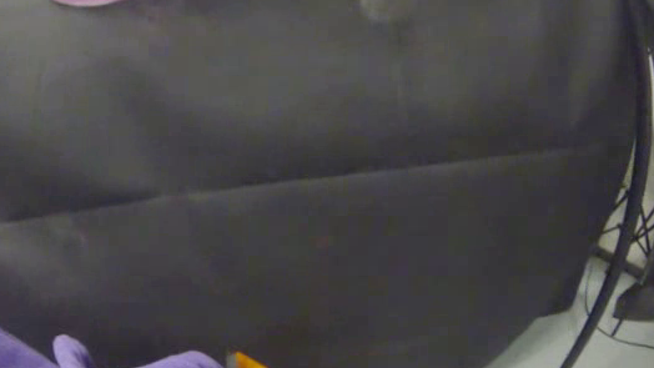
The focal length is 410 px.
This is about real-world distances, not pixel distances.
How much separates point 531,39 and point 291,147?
0.44m

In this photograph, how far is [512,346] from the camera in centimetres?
77.3

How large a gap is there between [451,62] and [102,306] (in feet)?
1.97

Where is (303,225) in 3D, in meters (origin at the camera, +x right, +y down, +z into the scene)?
(-0.028, 0.058, 0.499)

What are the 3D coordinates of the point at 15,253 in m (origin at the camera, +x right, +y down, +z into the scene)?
(-0.383, 0.101, 0.379)

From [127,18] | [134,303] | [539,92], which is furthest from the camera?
[539,92]

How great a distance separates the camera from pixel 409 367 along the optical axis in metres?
0.64

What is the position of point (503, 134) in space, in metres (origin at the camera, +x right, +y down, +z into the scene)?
(0.272, -0.083, 0.557)

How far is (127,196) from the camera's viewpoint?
0.43 m

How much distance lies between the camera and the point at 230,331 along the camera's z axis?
50.6 cm

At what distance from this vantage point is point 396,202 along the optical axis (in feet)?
1.74

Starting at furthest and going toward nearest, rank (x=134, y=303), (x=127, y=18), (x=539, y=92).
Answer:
(x=539, y=92) > (x=134, y=303) > (x=127, y=18)

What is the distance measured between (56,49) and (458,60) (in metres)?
0.53

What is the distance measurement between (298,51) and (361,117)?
0.12 metres

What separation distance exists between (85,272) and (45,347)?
164mm

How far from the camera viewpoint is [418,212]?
0.54 metres

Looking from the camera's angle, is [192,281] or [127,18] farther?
[192,281]

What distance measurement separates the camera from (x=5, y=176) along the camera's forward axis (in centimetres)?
36.3

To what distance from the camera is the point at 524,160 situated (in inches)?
22.81

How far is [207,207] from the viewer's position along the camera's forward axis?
0.46 m

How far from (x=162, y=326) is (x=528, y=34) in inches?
28.93

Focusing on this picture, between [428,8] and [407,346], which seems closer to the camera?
[428,8]

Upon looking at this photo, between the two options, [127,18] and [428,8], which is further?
[428,8]
